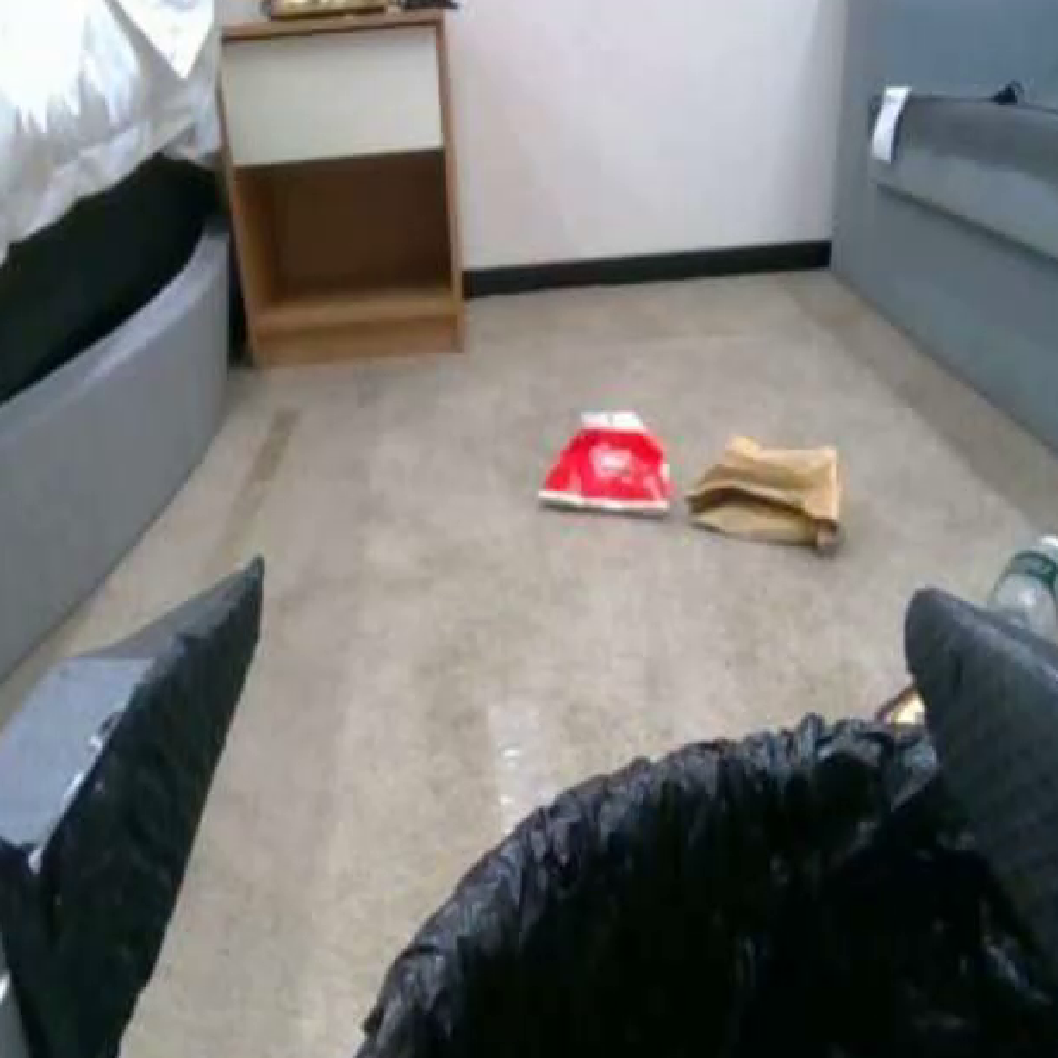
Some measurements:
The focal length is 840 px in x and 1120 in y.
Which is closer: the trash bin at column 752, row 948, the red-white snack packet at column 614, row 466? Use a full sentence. Comparing the trash bin at column 752, row 948 and the red-white snack packet at column 614, row 466, the smaller distance from the camera belongs to the trash bin.
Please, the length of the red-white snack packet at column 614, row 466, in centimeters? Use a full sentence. Judging from the image, the red-white snack packet at column 614, row 466 is about 14.0 centimetres long.
